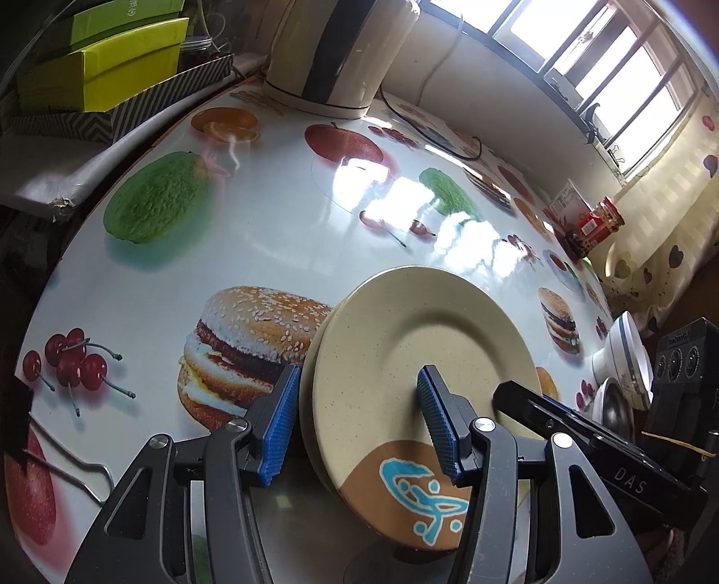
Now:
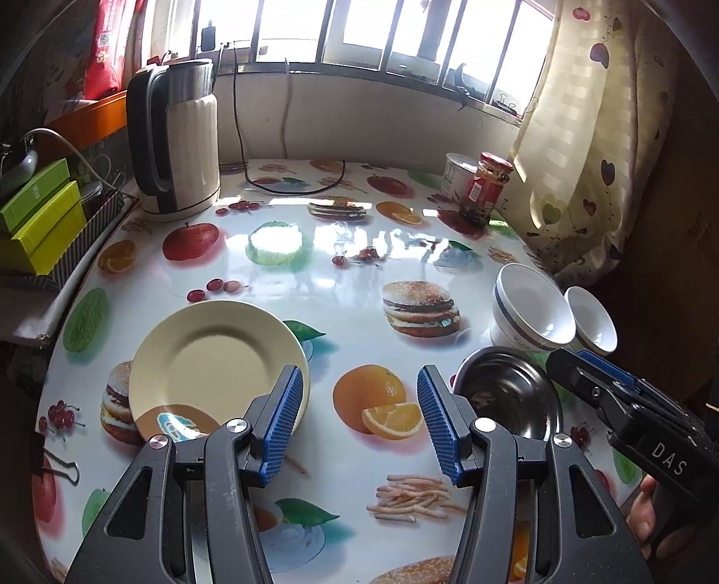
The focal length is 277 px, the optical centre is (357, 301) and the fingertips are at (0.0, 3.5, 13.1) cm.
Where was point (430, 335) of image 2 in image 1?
[567, 350]
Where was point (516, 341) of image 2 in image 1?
[621, 378]
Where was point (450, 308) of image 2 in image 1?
[574, 329]
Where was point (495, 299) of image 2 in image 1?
[608, 335]
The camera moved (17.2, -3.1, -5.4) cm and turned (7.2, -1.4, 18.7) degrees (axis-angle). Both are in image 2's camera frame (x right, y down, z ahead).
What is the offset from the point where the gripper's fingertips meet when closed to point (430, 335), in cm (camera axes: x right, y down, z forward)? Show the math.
Match in image 1: (567, 350)
Lens distortion: too large to triangulate
Estimated depth ≈ 28.1 cm
Right of the camera ≈ 7.7 cm
Down from the camera ≈ 3.6 cm
From the fingertips = (right, down, depth) - fingertips = (7.7, 3.6, 28.1) - (0.0, 3.5, 13.1) = (7.7, 0.1, 15.0) cm
Would the fingertips close on that exact spot? no
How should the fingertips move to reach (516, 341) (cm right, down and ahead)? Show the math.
Match in image 1: (621, 378)
Lens distortion: too large to triangulate
Estimated depth ≈ 23.8 cm
Right of the camera ≈ 15.6 cm
Down from the camera ≈ 4.0 cm
From the fingertips = (right, down, depth) - fingertips = (15.6, 4.0, 23.8) - (0.0, 3.5, 13.1) = (15.6, 0.5, 10.7) cm
Would the fingertips close on that exact spot? no
